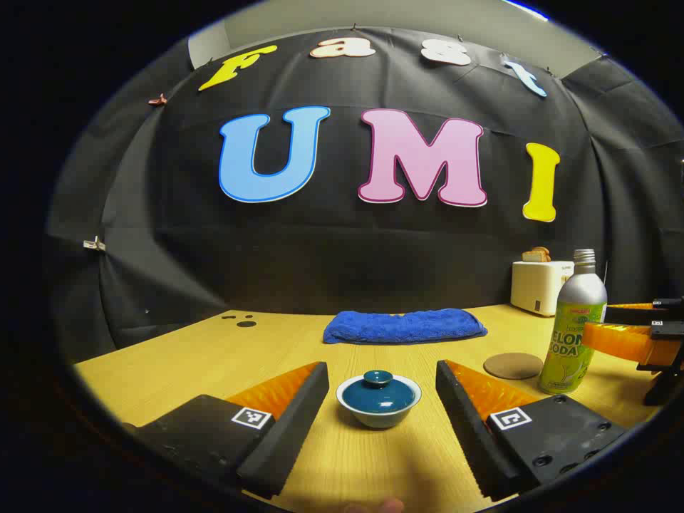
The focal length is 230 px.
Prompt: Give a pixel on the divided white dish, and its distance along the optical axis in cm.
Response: I'd need a view that shows the divided white dish, and this one doesn't.

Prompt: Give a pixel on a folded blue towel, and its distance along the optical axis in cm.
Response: (404, 326), 39.1 centimeters

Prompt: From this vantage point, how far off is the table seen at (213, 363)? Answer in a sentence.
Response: Looking through the camera, the table seen at (213, 363) is about 27.7 centimeters away.

